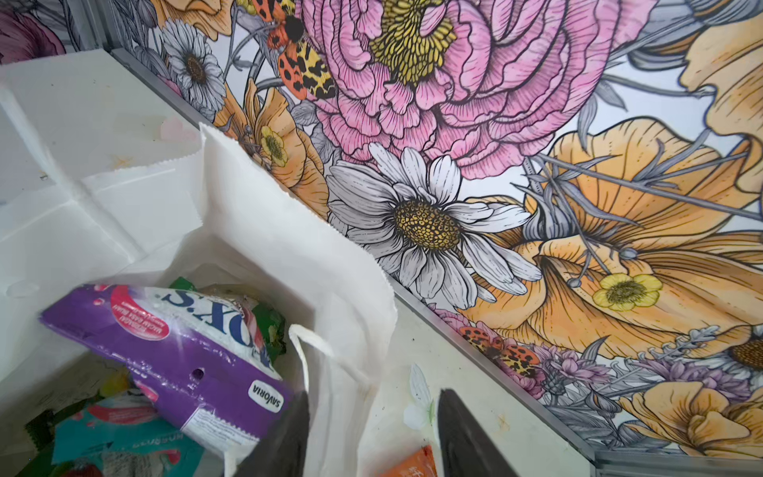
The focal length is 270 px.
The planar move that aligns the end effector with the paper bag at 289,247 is 2.1 in to the left and 0.4 in up.
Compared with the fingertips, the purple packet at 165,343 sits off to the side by 4.1 in to the left.
